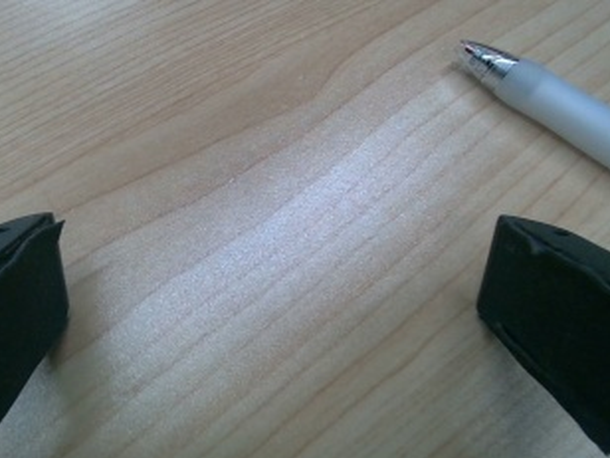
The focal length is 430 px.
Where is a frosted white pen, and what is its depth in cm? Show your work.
Location: (599, 129)
Edges: (557, 132), (581, 91)
Apparent span = √((581 − 557)² + (132 − 91)²) = 48 px
Actual span ≈ 1.1 cm
Distance from the camera = focal length × actual span ÷ apparent span = 430 × 1.1 ÷ 48 = 9.9 cm
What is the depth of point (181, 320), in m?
0.096
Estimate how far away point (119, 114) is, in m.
0.117
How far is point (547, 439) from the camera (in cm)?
8.8
